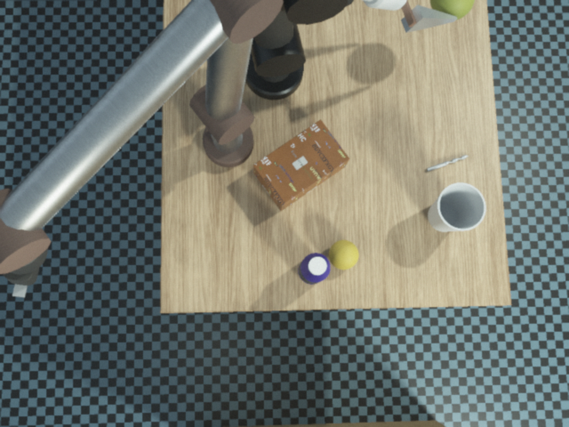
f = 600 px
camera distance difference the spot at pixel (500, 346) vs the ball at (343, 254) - 649 mm
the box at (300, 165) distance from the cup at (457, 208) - 320 mm
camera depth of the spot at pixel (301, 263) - 1060 mm
